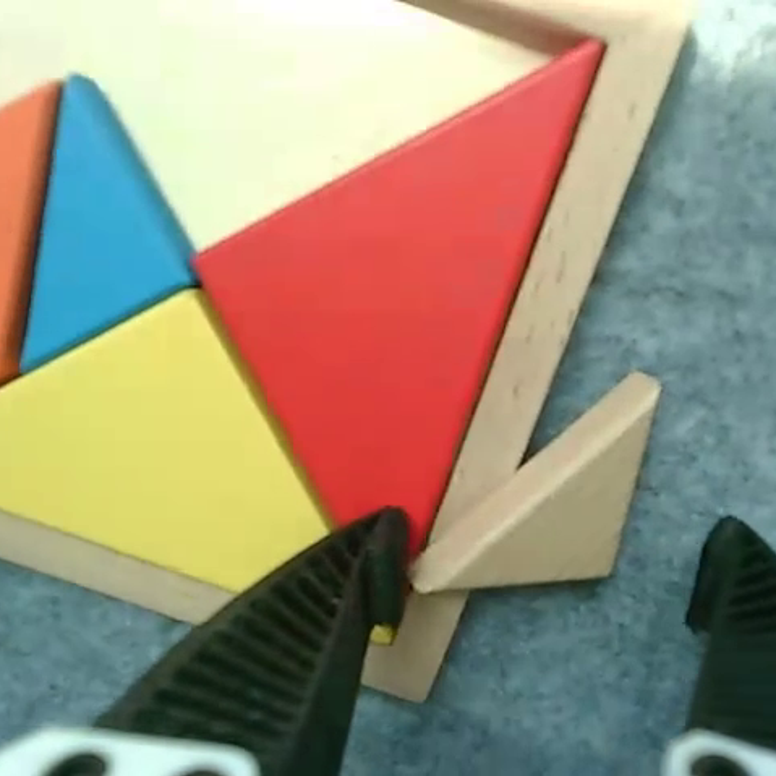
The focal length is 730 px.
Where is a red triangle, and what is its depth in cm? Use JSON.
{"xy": [396, 292], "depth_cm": 11.3}
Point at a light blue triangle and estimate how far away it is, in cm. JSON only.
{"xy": [94, 227], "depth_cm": 11.5}
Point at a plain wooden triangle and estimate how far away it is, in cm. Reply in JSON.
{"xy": [548, 504], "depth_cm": 11.6}
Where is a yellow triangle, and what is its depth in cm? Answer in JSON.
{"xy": [136, 439], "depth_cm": 12.2}
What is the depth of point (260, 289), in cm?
11.5
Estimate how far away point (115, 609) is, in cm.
14.0
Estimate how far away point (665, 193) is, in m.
0.113
